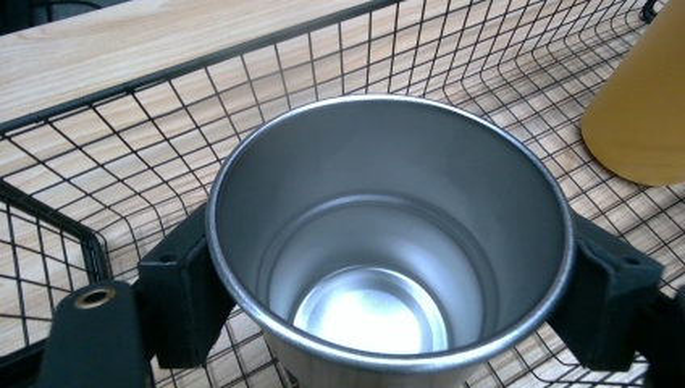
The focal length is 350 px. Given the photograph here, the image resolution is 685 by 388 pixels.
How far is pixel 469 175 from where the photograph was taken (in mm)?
95

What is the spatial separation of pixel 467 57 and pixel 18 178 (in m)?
0.265

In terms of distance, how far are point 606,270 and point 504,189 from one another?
0.030 m

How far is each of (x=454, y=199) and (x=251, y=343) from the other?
0.105 meters

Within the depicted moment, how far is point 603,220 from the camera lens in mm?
171

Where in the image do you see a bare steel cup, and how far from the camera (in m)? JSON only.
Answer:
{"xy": [388, 243], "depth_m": 0.122}

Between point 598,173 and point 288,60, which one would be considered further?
point 288,60

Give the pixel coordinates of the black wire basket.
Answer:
(121,131)

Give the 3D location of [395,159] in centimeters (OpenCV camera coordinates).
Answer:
(1.5, -1.0, 10.3)

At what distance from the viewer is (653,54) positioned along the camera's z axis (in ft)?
0.461

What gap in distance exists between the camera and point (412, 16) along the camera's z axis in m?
0.236

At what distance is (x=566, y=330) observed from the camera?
73mm

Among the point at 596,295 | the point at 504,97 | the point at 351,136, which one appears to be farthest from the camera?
the point at 504,97

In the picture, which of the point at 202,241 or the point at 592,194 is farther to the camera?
the point at 592,194

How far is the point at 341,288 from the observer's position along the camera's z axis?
0.127m

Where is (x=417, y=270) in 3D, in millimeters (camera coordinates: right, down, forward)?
(26, 27, 123)

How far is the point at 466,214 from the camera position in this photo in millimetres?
100

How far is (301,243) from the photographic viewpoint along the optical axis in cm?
11.1

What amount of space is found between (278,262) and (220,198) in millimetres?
35
